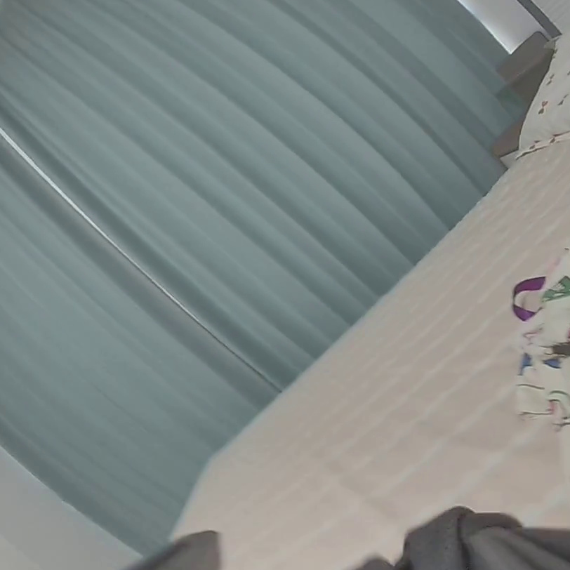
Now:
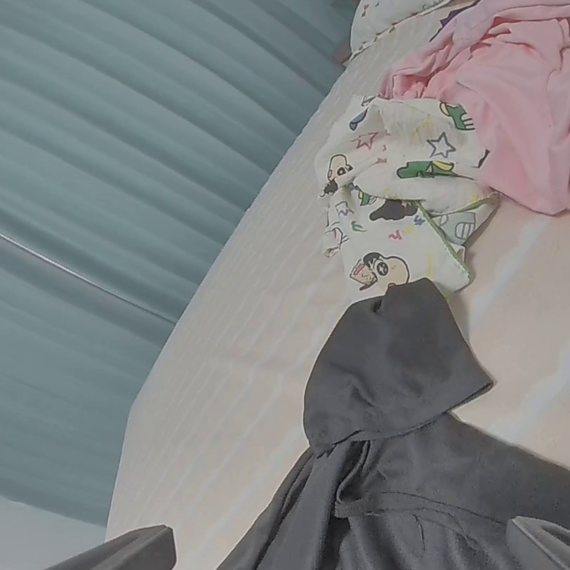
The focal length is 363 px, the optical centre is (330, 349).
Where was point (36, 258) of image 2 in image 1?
[159, 289]
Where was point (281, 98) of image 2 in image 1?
[435, 186]
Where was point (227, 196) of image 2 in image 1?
[363, 276]
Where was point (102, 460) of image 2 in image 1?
[166, 495]
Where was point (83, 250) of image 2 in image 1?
[206, 294]
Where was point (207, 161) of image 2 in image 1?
[349, 235]
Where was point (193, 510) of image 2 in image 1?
out of view
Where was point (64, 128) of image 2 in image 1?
[215, 172]
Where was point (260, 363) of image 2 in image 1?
[403, 527]
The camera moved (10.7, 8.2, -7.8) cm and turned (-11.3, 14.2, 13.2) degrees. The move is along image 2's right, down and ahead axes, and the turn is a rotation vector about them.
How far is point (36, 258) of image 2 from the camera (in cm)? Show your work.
Same point in image 1: (159, 289)
Lens distortion: too large to triangulate
Estimated depth ≈ 127.1 cm
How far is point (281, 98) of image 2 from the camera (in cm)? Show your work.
Same point in image 1: (435, 186)
Lens distortion: too large to triangulate
Estimated depth ≈ 130.7 cm
